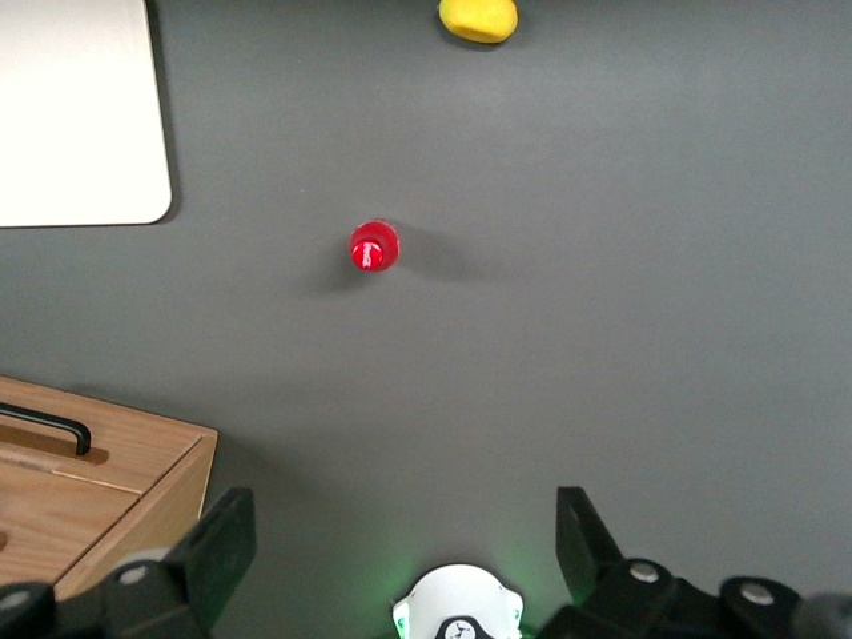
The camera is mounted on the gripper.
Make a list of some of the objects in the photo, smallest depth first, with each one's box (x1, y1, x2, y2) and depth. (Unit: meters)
- red bottle: [349, 218, 399, 272]; 0.469 m
- wooden drawer box: [0, 377, 217, 599]; 0.479 m
- silver laptop: [0, 0, 172, 226]; 0.582 m

